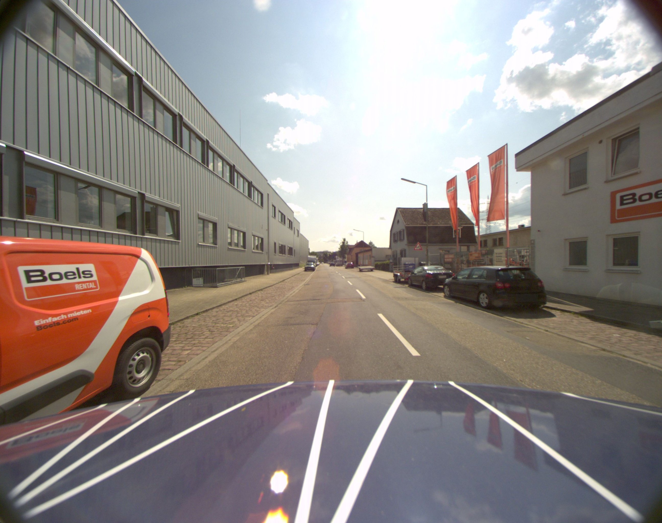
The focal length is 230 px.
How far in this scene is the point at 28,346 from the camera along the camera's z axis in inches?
70.1

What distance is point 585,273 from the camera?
8.04 m

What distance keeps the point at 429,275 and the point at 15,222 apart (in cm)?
1488

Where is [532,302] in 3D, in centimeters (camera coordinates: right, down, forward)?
(596, 116, 693)

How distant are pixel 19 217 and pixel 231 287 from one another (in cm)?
893

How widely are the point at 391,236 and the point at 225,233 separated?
104 feet

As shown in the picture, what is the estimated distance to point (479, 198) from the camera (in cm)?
1519

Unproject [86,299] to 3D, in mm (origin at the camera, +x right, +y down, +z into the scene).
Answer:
(-2429, 347, 2297)

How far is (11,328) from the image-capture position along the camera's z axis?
1732 mm

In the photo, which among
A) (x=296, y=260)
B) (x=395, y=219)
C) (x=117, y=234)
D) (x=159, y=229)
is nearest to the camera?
(x=117, y=234)

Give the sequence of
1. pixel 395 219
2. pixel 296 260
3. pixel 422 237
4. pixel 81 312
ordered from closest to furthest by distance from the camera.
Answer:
pixel 81 312, pixel 422 237, pixel 395 219, pixel 296 260

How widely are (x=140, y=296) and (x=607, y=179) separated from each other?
40.9ft

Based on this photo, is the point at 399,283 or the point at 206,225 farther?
the point at 399,283

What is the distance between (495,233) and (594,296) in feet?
131

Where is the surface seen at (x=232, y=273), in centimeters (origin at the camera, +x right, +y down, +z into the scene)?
(-651, 63, 1522)

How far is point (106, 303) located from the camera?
2.50 m

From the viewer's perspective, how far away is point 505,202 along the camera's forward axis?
42.3ft

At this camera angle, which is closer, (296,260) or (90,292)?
(90,292)

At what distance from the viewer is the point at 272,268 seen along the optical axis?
2978cm

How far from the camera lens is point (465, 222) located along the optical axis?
3479 centimetres

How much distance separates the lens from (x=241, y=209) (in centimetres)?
1981

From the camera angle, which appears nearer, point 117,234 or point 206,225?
point 117,234

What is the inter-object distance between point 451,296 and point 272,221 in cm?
2424
